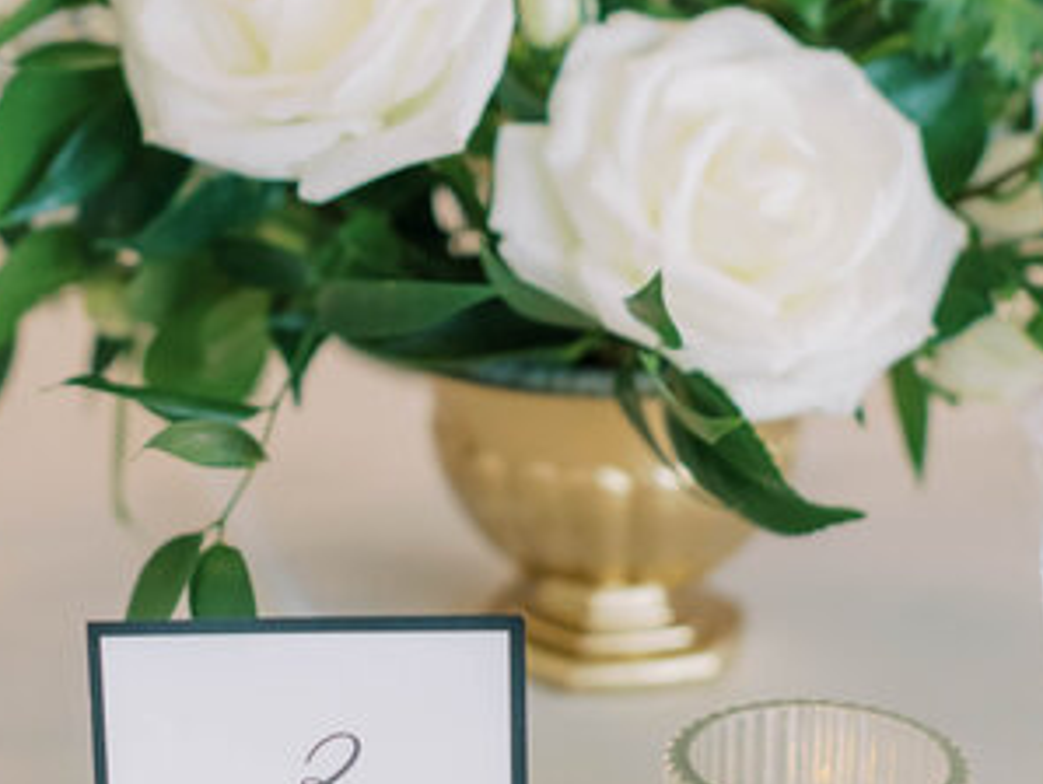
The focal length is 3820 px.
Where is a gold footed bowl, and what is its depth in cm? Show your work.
Pixel: (593, 530)
Edge pixels: (463, 379), (708, 677)
Apparent span = √((708 − 463)² + (677 − 379)²) = 386 px
Real span ≈ 10.7 cm
Depth = focal length × real span / apparent span = 3820 × 10.7 / 386 = 105.9 cm
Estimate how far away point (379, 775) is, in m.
0.85
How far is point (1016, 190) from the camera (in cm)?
100.5
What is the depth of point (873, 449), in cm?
130.7
